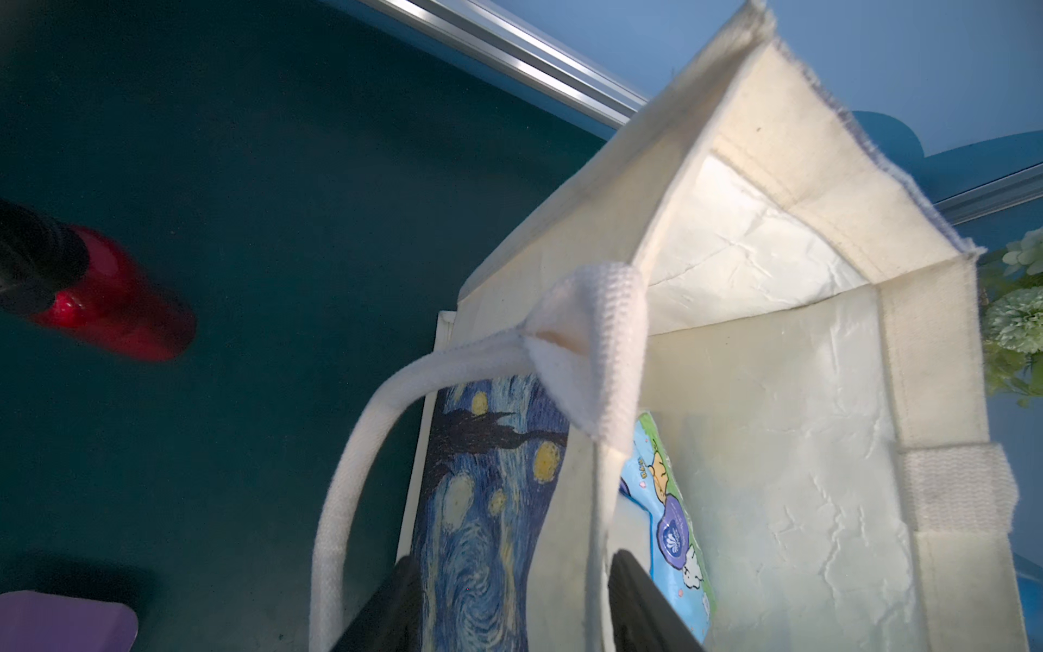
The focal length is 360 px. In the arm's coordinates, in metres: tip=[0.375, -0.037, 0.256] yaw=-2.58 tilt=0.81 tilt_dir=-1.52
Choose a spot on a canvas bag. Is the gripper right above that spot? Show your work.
Canvas bag: at (812, 397)
Going straight down, the gripper lands at: (516, 554)
Gap right in the image ≈ 0.192 m
Gap up in the image ≈ 0.046 m
Image right, in the arm's axes = (cos(yaw), sin(yaw)) = (cos(-2.58), sin(-2.58)) = (-0.846, -0.533)
Image up, in the arm's axes = (-sin(yaw), cos(yaw)) = (0.533, -0.846)
Move = gap right × image right + gap up × image up = 0.192 × (-0.846, -0.533) + 0.046 × (0.533, -0.846) = (-0.138, -0.141) m
Target = tip + move = (0.375, -0.037) + (-0.138, -0.141) = (0.237, -0.178) m
Length of the move = √((-0.138)² + (-0.141)²) = 0.197 m
Lined up (within 0.02 m)? 0.197 ≥ 0.02, so no
